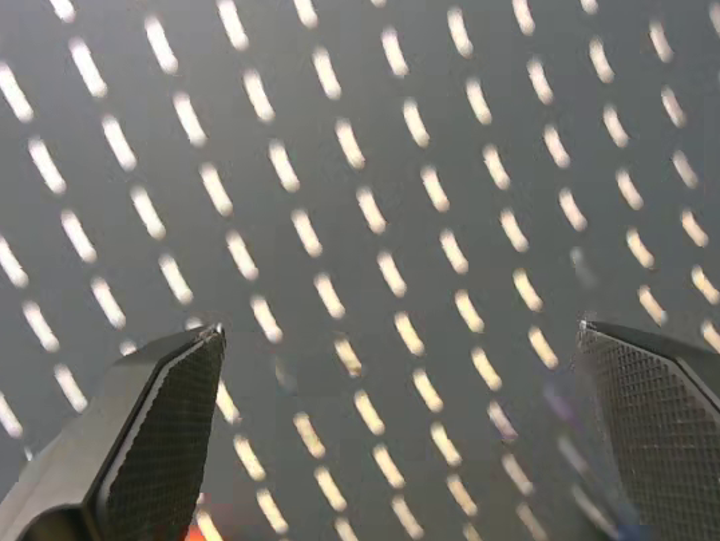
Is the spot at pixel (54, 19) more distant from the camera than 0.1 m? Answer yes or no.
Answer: yes
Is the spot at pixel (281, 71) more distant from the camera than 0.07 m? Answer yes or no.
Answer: yes
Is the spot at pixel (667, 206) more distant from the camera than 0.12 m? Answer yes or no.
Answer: yes
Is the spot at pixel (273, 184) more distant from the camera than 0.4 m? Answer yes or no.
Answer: no
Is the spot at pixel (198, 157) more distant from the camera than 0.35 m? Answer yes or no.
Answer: no
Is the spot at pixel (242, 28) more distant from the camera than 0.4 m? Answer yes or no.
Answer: no
